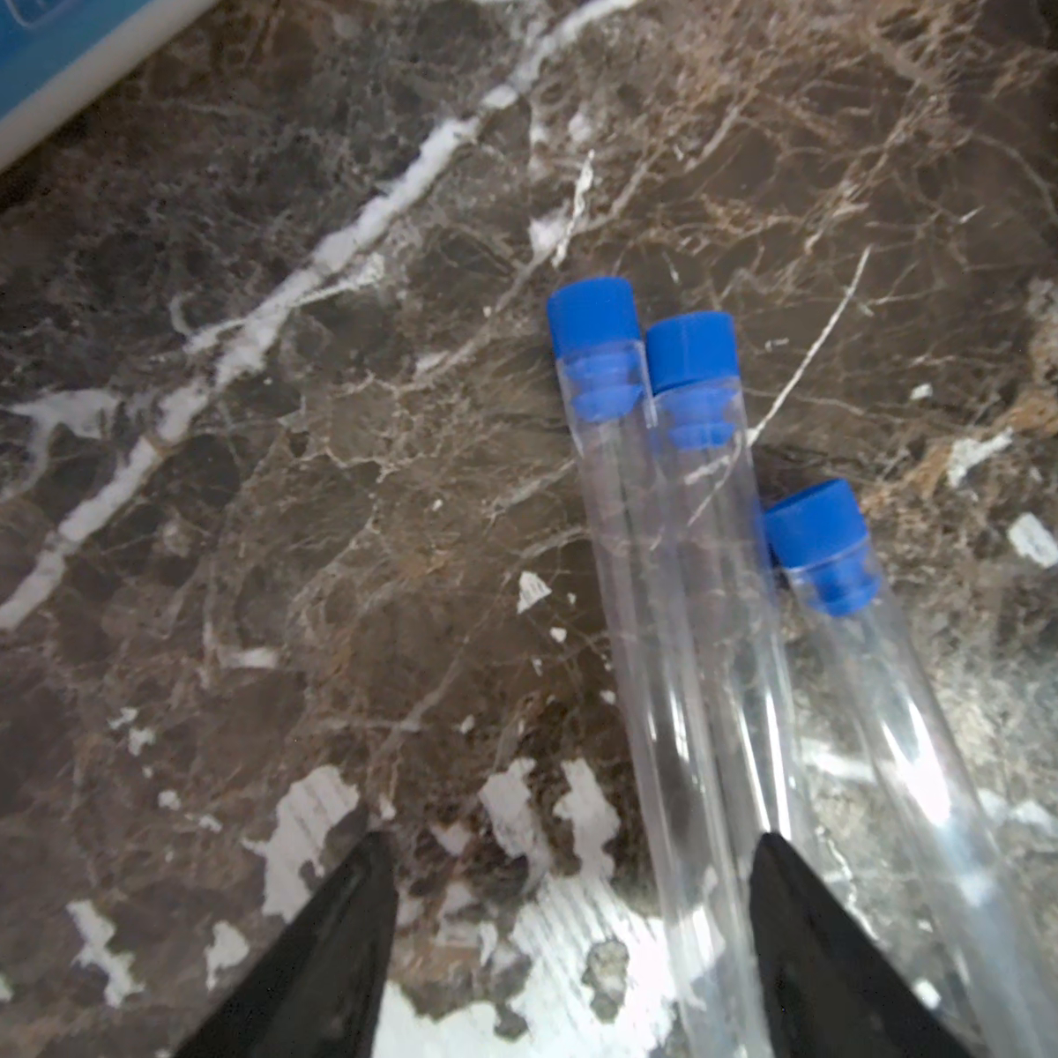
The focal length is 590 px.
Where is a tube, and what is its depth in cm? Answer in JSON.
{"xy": [816, 526], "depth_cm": 9.8}
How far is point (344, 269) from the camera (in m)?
0.112
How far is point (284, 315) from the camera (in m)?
0.112
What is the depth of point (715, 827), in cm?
11.2
